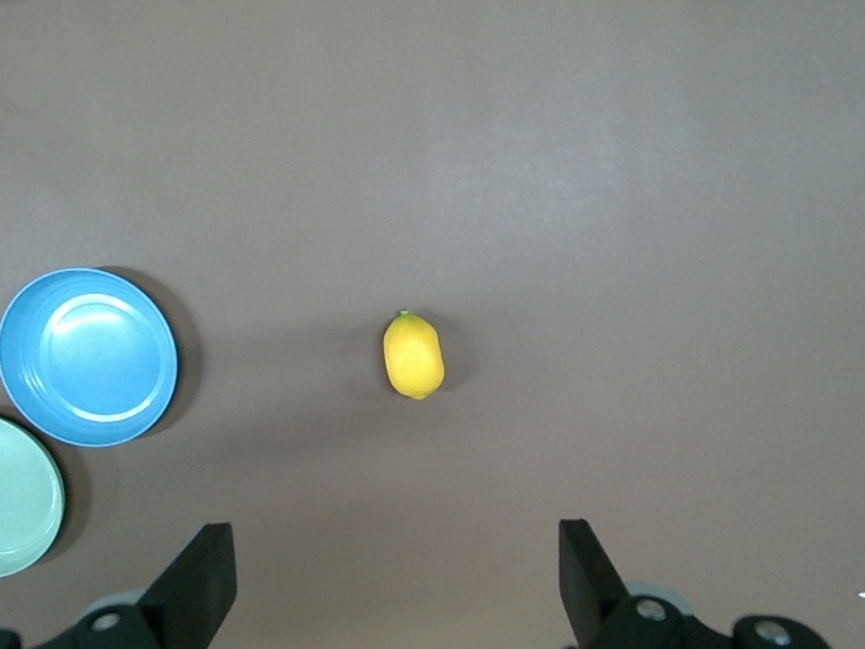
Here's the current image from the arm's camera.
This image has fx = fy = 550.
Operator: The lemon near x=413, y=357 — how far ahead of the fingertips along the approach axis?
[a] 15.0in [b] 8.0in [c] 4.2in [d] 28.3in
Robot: a
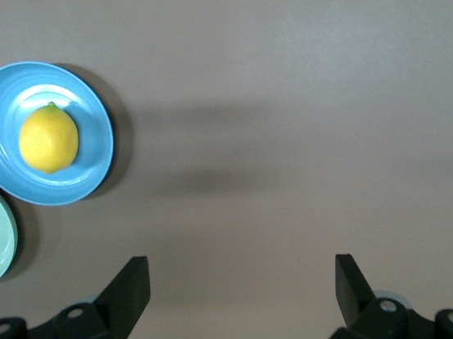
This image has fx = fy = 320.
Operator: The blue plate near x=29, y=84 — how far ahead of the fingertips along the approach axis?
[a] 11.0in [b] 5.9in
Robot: a
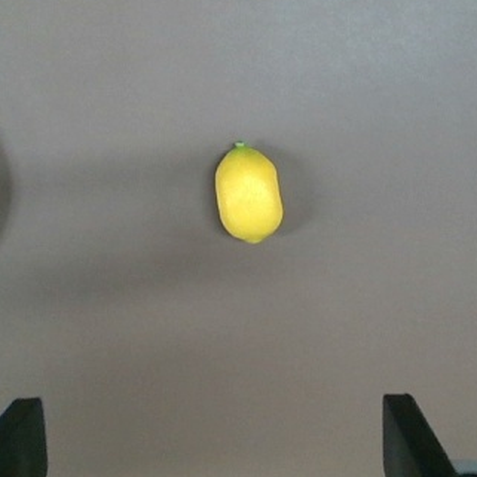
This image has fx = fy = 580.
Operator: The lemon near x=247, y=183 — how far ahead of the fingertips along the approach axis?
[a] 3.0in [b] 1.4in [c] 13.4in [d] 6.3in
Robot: c
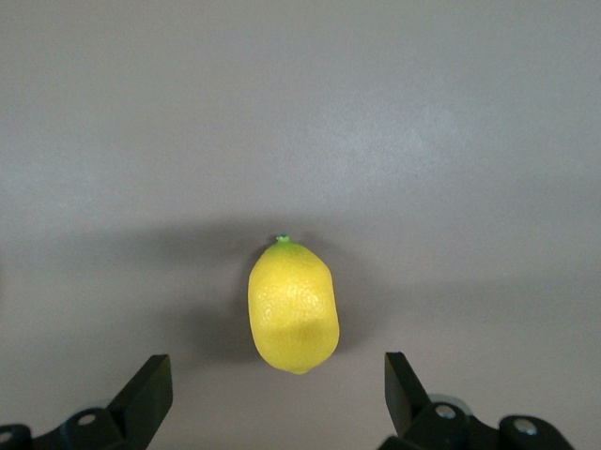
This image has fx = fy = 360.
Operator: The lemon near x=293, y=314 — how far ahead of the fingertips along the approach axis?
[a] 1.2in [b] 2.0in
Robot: b
